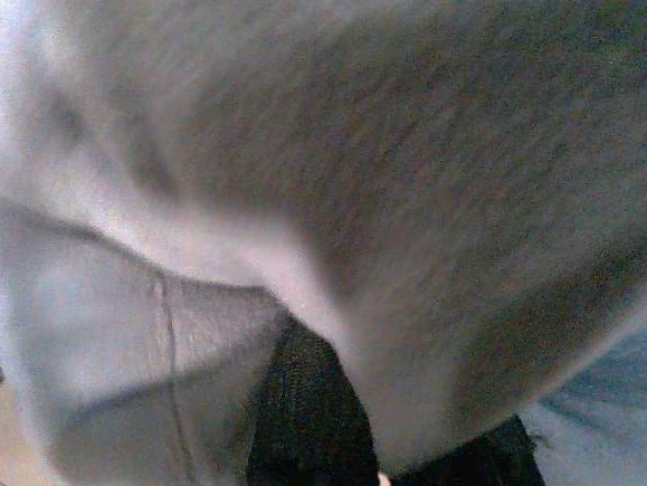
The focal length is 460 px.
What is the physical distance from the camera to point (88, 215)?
0.079 m

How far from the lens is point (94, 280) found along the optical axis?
0.290 feet

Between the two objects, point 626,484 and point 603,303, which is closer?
point 603,303

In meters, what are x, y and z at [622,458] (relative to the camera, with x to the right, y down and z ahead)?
(0.055, 0.040, 0.081)

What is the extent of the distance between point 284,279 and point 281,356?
16 mm

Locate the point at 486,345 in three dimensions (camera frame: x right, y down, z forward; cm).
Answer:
(2.1, 1.3, 5.8)

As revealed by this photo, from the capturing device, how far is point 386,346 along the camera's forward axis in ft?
0.199

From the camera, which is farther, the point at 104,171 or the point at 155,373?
the point at 155,373

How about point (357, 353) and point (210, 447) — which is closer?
point (357, 353)

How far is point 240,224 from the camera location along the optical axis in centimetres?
6.1

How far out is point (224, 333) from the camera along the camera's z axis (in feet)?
0.275

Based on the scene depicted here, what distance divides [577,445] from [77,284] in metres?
0.099

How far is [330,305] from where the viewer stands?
0.203ft

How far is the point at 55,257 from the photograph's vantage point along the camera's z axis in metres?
0.089

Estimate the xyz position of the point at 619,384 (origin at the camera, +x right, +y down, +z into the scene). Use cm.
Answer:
(4.9, 2.4, 7.4)

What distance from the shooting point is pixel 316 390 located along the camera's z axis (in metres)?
0.064

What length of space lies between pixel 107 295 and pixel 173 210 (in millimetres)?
33

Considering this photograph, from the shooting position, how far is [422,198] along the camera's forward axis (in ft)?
0.175

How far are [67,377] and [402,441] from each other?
2.76 inches

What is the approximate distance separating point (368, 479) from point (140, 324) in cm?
5.2
